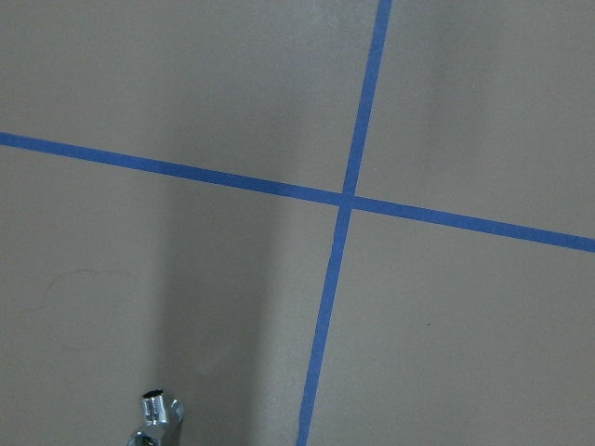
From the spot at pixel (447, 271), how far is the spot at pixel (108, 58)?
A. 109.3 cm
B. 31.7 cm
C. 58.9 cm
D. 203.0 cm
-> B
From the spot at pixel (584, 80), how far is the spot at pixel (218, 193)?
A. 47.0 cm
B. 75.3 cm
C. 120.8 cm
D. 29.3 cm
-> D
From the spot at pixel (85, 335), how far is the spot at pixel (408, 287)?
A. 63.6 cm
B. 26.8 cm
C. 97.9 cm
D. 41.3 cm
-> B
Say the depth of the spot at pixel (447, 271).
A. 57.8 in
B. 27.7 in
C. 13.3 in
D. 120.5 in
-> C
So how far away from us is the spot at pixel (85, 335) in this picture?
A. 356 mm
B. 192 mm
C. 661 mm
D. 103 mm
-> A
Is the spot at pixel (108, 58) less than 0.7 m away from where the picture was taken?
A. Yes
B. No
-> A
